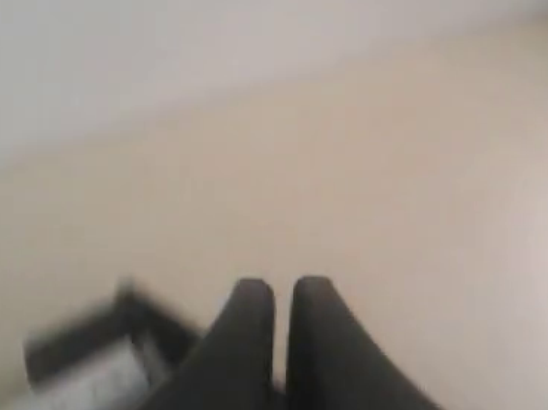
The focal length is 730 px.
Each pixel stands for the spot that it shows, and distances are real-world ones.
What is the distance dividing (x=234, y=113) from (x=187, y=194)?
0.093m

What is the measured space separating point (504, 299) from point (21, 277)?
290 mm

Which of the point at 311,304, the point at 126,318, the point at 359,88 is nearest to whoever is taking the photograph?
the point at 311,304

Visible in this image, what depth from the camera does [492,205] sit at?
53.0 centimetres

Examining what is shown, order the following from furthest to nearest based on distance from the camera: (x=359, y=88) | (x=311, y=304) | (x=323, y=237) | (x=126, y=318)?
(x=359, y=88)
(x=323, y=237)
(x=126, y=318)
(x=311, y=304)

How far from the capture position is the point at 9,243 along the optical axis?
39.0 centimetres

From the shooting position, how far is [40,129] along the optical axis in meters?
0.434

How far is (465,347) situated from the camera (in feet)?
1.417

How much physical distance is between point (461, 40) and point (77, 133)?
39.4cm

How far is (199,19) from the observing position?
1.464 ft

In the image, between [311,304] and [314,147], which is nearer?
[311,304]

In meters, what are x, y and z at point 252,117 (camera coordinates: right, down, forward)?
(-0.015, -0.063, 0.522)

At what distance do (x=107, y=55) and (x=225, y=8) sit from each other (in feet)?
0.268

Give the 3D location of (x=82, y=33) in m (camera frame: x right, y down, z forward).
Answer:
(-0.105, -0.094, 0.399)

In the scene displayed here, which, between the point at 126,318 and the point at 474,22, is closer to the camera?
the point at 126,318

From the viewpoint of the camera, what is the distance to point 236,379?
84mm

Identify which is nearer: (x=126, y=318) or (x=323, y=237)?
(x=126, y=318)

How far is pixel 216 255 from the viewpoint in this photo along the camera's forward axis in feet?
1.400

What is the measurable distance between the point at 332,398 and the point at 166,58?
1.303ft

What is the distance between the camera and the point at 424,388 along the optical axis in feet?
1.322

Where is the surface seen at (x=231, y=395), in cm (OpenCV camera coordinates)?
(-0.5, 2.1, 8.0)

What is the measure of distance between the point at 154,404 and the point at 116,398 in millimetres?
253

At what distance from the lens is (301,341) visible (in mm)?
100
